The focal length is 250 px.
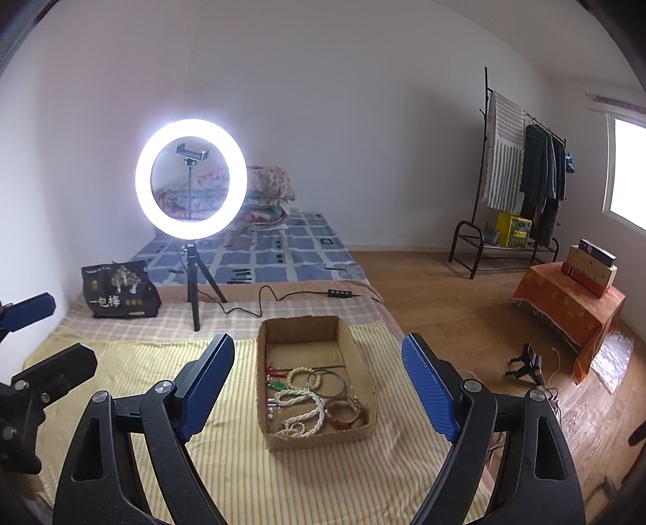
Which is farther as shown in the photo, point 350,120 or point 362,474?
point 350,120

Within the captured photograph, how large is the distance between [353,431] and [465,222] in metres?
1.845

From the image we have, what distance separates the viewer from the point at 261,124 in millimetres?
1439

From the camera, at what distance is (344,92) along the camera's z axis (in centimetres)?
141.0

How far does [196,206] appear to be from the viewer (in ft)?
3.760

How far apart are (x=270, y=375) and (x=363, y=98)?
178.3 centimetres

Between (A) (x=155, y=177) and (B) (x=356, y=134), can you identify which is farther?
(B) (x=356, y=134)

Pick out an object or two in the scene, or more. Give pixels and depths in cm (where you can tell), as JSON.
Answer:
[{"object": "wooden floor", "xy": [464, 315], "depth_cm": 118.5}, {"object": "black snack bag", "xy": [119, 291], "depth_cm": 49.6}, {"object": "pearl necklace", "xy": [305, 416]}, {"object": "green pendant", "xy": [279, 386], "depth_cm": 39.6}, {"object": "tripod", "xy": [191, 177]}, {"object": "red strap watch", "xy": [345, 411], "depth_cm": 35.6}]

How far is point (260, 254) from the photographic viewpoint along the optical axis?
3.283 feet

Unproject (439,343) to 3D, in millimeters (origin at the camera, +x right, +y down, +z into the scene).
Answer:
(548, 337, 996)

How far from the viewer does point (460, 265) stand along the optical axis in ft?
5.972

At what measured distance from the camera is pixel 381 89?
1.422 metres

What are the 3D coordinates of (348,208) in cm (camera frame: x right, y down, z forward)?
(22.3, -44.5, 179.1)

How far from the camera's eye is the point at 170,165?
1259 mm

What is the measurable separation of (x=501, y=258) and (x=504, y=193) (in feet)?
2.660

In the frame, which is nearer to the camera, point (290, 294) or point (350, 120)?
point (290, 294)

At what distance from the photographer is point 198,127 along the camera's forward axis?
379 millimetres

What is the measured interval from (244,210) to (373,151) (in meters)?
1.035
